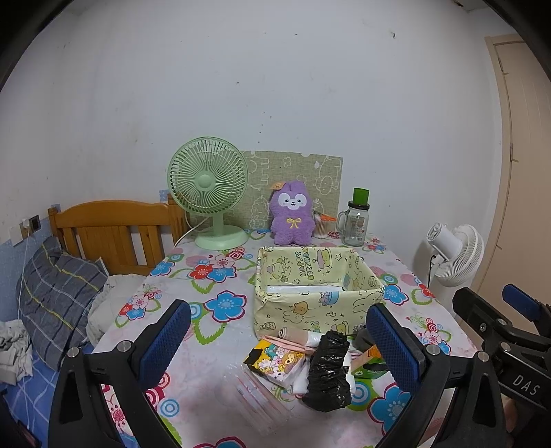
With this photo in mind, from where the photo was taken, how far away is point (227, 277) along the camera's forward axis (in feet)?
1.609

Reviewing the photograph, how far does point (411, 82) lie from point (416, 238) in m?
0.718

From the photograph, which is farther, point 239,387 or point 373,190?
point 373,190

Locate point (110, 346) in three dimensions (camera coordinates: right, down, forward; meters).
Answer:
(-0.288, 0.183, 0.245)

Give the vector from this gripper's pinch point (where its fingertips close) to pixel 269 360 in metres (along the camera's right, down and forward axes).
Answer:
(-0.011, 0.126, 0.122)

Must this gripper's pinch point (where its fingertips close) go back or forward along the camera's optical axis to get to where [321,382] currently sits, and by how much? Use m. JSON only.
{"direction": "forward", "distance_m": 0.079}

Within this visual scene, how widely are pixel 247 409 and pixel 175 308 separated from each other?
0.211 m

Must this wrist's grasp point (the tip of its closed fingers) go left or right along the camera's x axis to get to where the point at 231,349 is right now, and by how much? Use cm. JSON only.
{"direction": "left", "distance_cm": 7.2}

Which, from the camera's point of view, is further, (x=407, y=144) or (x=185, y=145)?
(x=407, y=144)

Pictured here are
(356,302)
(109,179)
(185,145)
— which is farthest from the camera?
(109,179)

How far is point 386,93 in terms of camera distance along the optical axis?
60.1cm

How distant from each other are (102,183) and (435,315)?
49.31 inches

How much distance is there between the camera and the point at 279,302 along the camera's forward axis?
27.7 centimetres

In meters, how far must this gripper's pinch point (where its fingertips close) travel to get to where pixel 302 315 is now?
0.180

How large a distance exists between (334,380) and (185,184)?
52.9 cm

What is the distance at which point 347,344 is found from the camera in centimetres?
23.0

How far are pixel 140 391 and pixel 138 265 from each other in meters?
0.984

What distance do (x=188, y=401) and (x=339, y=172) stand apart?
785 millimetres

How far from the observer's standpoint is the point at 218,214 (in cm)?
58.5

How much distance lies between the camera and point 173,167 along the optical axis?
0.487 meters

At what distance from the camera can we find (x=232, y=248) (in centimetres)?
63.7

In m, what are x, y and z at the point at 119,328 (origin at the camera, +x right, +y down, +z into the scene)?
(-0.296, 0.164, 0.290)

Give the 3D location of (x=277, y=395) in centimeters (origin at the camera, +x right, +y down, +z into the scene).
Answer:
(-0.1, 20.7, 22.8)

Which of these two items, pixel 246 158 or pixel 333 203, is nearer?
pixel 246 158

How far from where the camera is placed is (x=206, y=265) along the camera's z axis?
0.534 meters

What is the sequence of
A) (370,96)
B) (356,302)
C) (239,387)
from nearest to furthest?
(239,387), (356,302), (370,96)

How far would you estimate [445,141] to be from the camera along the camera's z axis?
66.3 cm
